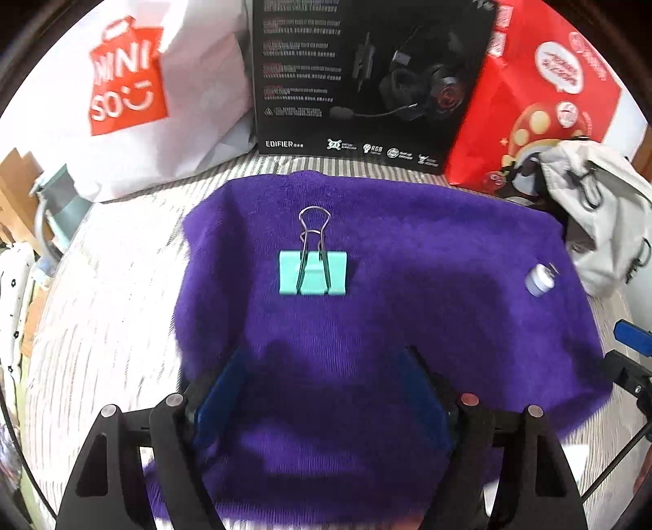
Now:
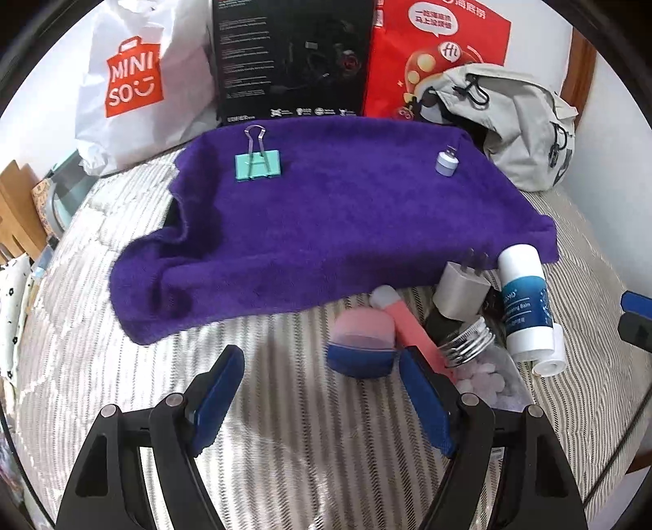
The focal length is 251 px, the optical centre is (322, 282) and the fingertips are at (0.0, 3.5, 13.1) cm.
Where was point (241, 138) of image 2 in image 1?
[287, 212]
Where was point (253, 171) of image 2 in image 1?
[305, 283]
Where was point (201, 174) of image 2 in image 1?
[221, 284]
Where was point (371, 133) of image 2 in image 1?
[465, 217]
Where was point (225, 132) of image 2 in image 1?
[260, 188]
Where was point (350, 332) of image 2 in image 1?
out of view
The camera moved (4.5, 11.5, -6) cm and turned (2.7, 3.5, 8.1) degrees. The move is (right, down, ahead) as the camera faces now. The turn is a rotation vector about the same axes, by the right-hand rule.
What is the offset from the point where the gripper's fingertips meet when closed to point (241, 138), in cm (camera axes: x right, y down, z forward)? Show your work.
In image 1: (287, 212)
Lens distortion: too large to triangulate
Depth ≈ 23.4 cm
Right of the camera ≈ -8.9 cm
Down from the camera ≈ -15.9 cm
From the fingertips = (right, down, depth) − fingertips = (-8.9, -15.9, 23.4) − (0.0, 3.5, 13.1) = (-8.9, -19.4, 10.3) cm
Between the fingers? no
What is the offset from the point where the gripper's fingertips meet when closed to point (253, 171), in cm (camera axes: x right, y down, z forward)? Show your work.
In image 1: (305, 283)
Lens distortion: too large to triangulate
Depth ≈ 21.4 cm
Right of the camera ≈ -6.5 cm
Down from the camera ≈ -10.5 cm
From the fingertips = (right, down, depth) − fingertips = (-6.5, -10.5, 21.4) − (0.0, 3.5, 13.1) = (-6.5, -14.0, 8.3) cm
Between the fingers? no
